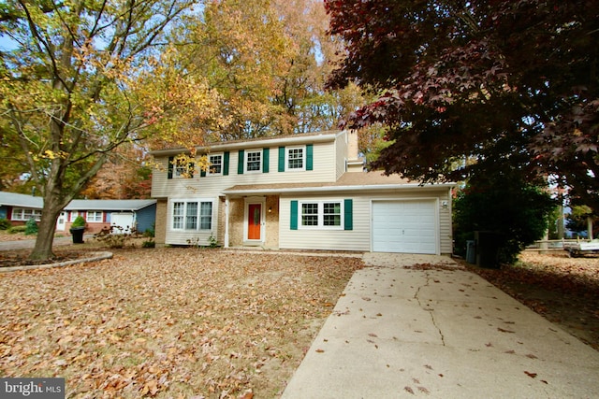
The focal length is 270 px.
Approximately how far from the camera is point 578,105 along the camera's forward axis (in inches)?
108

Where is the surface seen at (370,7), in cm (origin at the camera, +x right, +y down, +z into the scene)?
(111, -303, 425)

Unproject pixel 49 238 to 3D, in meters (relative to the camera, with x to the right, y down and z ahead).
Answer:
(-8.08, 1.27, 8.71)

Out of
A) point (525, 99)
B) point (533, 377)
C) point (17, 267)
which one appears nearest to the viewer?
point (533, 377)

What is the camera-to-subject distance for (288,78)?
19219 millimetres

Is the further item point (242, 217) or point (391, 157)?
point (242, 217)

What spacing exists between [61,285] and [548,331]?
8.53 m

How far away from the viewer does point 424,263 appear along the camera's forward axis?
8336mm

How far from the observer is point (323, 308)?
4.37 m

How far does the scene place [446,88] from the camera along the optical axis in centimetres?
333

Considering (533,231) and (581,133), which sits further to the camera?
(533,231)

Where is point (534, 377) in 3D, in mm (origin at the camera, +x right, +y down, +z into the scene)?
(2091, 1579, 2396)

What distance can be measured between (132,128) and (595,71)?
34.9ft

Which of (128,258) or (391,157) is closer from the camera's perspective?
(391,157)

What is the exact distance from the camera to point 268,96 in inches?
671

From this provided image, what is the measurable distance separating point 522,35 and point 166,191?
1461 centimetres

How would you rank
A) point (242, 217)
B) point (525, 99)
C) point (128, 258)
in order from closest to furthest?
point (525, 99) → point (128, 258) → point (242, 217)

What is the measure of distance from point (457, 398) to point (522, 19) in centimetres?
429

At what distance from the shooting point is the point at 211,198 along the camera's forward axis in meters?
13.2

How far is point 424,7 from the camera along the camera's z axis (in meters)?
4.11

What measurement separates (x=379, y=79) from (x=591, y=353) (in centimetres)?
474

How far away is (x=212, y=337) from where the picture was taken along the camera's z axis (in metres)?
3.33

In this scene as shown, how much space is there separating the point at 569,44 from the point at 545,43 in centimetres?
25
